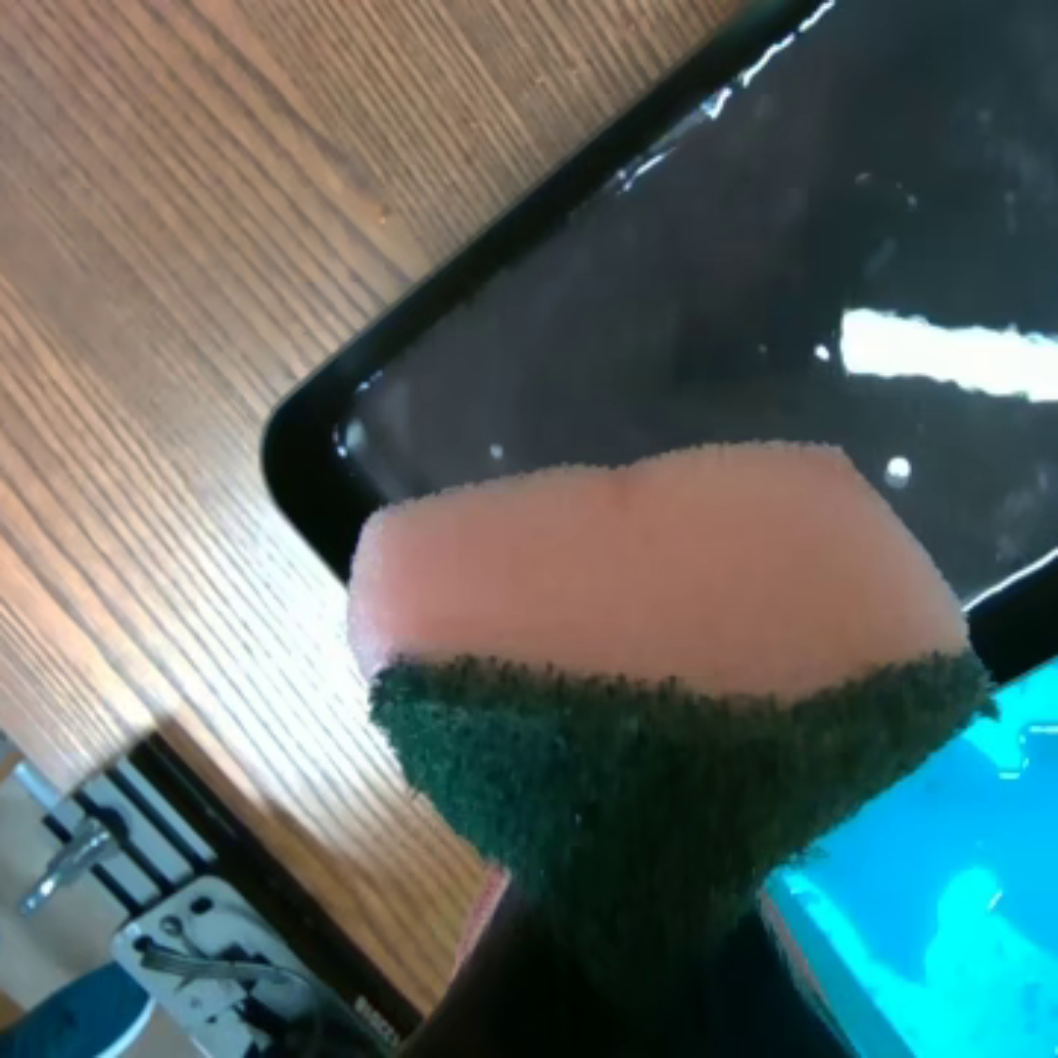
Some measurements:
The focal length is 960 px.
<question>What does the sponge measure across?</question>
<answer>4.7 centimetres</answer>
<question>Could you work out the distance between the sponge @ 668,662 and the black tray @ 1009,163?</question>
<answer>24.3 centimetres</answer>
